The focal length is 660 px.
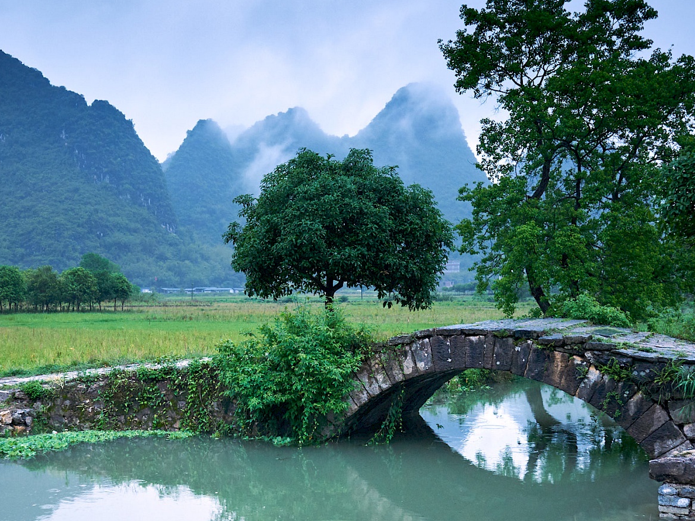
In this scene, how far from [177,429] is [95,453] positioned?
1.76 m

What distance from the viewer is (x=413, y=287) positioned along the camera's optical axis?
17142 millimetres

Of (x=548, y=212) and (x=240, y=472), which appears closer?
(x=240, y=472)

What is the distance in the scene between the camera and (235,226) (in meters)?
17.9

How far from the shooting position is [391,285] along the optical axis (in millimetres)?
16654

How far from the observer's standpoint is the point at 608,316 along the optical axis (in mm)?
12913

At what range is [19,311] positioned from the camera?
5329 cm

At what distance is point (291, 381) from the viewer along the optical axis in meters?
12.0

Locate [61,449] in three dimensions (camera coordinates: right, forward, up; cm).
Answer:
(-532, 1193, -351)

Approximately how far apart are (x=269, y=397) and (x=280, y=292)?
5431mm

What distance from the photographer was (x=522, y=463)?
39.9ft

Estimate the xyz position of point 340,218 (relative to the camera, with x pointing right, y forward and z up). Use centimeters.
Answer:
(-19, 1546, 99)

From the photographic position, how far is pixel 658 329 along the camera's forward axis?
40.4 ft

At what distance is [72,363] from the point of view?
1740 centimetres

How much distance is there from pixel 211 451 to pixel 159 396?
6.07 feet

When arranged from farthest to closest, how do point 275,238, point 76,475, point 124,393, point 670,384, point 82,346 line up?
point 82,346, point 275,238, point 124,393, point 76,475, point 670,384

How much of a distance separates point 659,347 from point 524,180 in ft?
25.6

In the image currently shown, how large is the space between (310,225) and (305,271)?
5.64 feet

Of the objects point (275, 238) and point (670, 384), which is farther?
point (275, 238)

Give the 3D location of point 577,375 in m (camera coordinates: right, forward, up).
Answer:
(3.35, 10.07, -1.69)

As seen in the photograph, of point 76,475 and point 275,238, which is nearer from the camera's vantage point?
point 76,475

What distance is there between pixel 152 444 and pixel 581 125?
12071mm

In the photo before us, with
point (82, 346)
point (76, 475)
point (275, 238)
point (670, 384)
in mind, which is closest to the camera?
point (670, 384)
